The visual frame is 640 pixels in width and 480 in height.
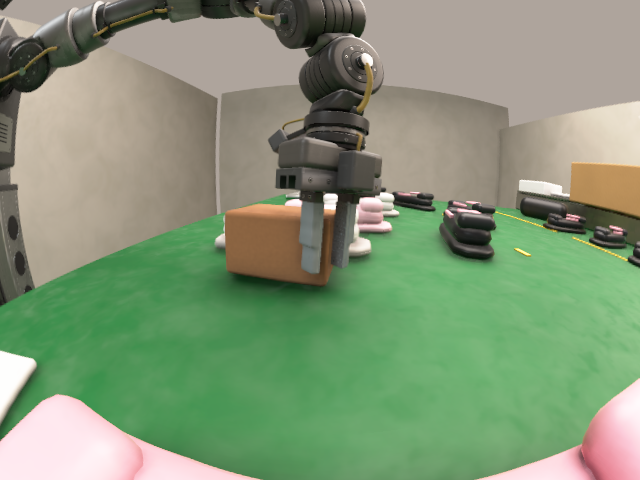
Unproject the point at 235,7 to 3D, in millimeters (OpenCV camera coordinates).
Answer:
(-121, -333, 230)

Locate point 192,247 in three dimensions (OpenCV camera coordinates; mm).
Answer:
(-243, 14, 432)

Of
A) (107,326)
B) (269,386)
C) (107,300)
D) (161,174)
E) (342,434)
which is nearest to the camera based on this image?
(342,434)

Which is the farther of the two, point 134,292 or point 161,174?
point 161,174

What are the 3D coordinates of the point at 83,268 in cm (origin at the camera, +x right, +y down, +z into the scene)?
(-40.6, 4.9, 28.8)

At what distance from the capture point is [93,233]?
4.949ft

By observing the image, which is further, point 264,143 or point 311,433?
point 264,143

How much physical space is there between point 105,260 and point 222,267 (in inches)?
9.83

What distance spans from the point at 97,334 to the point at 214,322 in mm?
122

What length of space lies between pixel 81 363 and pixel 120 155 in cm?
251.2

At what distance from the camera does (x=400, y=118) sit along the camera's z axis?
299.8 centimetres

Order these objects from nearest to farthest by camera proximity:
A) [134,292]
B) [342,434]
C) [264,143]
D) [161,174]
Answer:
1. [342,434]
2. [134,292]
3. [161,174]
4. [264,143]

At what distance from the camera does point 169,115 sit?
2.334 metres

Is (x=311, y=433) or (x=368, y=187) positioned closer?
(x=311, y=433)

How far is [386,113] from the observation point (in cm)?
300.4

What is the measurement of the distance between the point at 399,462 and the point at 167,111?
3298 millimetres

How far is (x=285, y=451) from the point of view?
0.092 meters

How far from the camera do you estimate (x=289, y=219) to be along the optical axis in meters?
0.269

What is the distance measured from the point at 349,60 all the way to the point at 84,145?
7.633 ft

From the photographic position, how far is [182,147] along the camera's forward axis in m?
2.717

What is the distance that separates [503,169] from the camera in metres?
2.852

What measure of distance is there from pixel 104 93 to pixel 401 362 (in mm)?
2679

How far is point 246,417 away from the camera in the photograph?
0.112m
